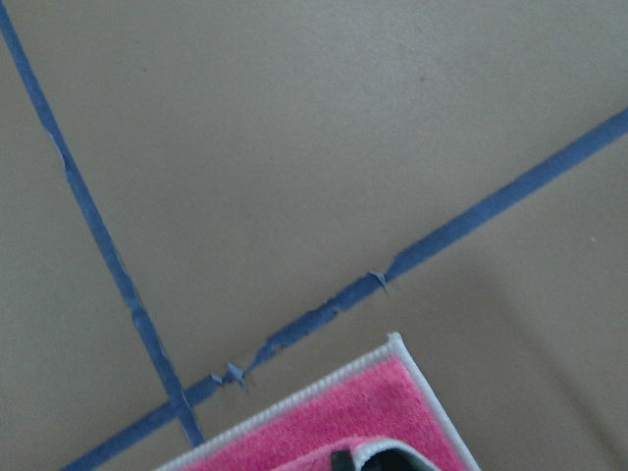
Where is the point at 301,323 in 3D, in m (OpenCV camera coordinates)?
(-0.007, 0.047, 0.239)

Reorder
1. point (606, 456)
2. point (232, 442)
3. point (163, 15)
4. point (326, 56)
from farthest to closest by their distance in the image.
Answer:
point (163, 15)
point (326, 56)
point (232, 442)
point (606, 456)

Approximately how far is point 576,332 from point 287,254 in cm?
14.5

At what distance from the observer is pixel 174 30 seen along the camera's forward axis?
28.8 centimetres

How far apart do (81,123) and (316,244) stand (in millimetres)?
178

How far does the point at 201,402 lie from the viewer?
0.246 metres

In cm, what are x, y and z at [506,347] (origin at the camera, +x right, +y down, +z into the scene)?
(9.1, 5.4, 21.5)

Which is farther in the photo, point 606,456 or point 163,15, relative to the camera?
point 163,15

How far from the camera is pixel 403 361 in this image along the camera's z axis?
0.224 m

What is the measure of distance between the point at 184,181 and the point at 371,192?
11.1cm

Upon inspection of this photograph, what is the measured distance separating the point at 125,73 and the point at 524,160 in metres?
0.245

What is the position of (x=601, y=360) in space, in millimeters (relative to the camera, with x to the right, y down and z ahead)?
(129, 57, 205)

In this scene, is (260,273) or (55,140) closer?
(260,273)

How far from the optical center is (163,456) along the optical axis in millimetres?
247

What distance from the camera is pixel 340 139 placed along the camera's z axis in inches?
9.85

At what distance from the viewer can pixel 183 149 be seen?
0.273 meters

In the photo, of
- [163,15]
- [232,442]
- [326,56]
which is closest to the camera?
[232,442]

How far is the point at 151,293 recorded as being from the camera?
26.3 cm

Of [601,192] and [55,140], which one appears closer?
[601,192]

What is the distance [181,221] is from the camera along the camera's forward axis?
266 millimetres

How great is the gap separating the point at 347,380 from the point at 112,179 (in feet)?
0.612

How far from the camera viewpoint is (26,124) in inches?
12.02

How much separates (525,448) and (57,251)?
282 millimetres
